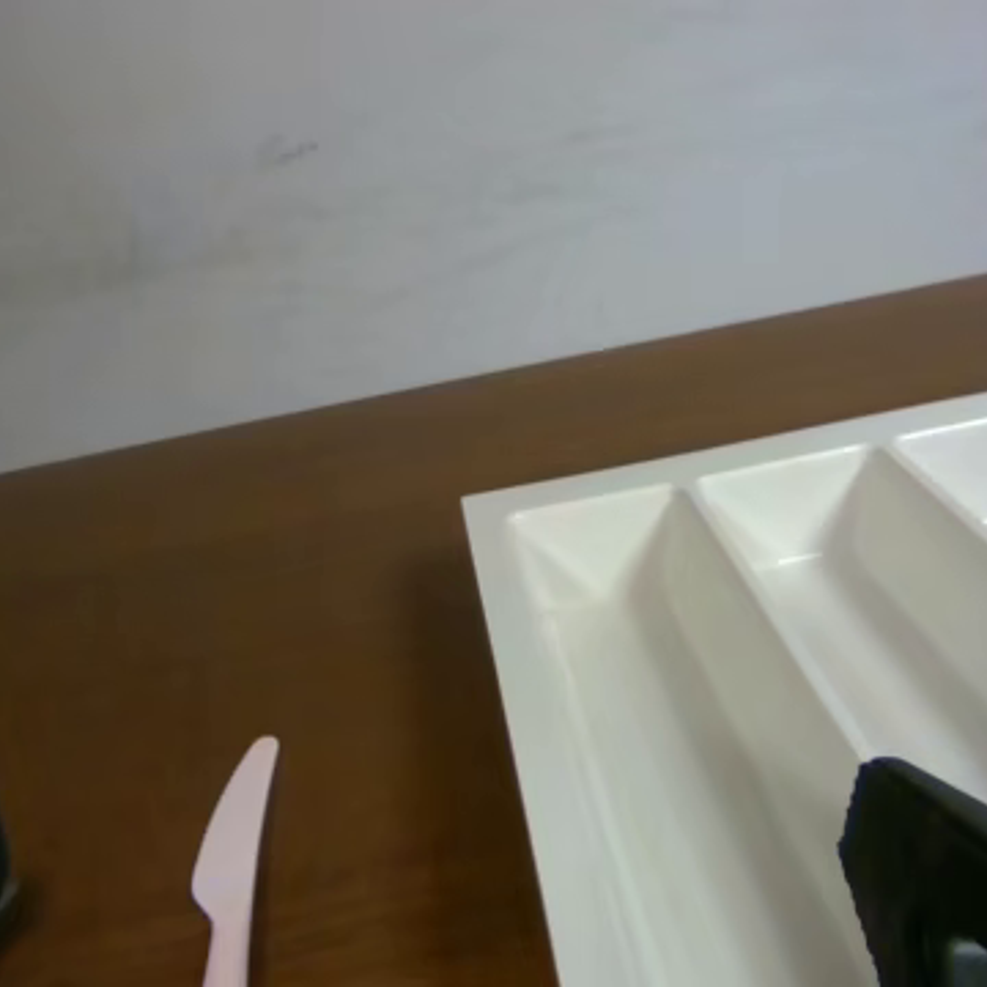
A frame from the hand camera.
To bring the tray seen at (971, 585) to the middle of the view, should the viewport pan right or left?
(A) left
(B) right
B
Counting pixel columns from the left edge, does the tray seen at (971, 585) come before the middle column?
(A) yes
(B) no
B
